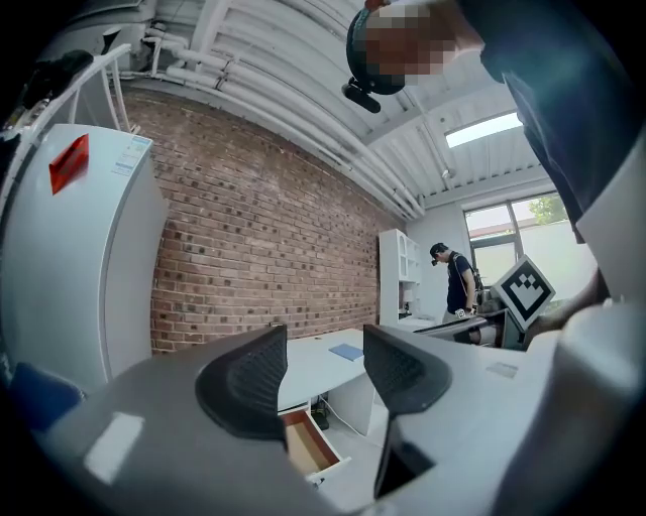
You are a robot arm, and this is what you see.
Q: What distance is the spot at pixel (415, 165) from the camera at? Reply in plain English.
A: Its depth is about 1.93m.
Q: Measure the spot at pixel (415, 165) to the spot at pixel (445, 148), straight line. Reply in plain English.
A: Roughly 0.52m.
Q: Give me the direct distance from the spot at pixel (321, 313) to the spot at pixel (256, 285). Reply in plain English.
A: Around 0.61m.
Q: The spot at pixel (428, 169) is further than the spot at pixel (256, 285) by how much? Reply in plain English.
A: Depth difference is 1.01m.
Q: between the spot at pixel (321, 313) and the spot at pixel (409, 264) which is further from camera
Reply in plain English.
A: I'd go with the spot at pixel (409, 264).
